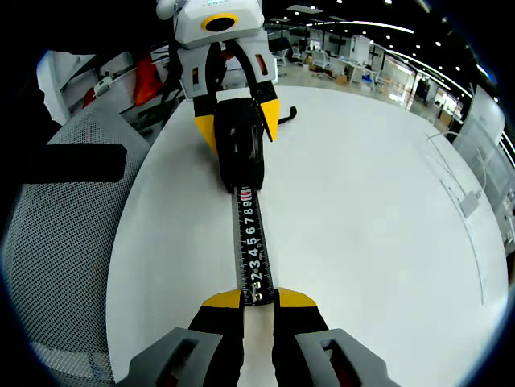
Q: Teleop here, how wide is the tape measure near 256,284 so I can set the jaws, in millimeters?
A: About 24 millimeters across.
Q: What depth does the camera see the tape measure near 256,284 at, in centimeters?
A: It's 11.8 centimeters away.
